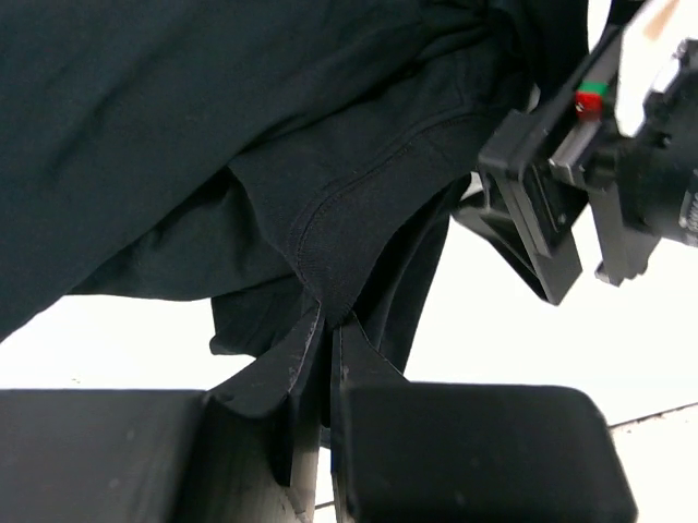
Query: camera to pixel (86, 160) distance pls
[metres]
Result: About 0.22 m from the camera.
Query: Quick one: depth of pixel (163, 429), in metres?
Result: Pixel (163, 429) sits about 0.04 m away.
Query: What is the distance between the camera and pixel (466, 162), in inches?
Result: That's 7 in.
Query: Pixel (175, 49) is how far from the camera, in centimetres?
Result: Roughly 21 cm from the viewpoint.
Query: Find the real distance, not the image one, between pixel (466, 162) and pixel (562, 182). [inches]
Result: It comes to 2 in.
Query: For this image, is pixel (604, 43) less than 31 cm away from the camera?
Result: yes
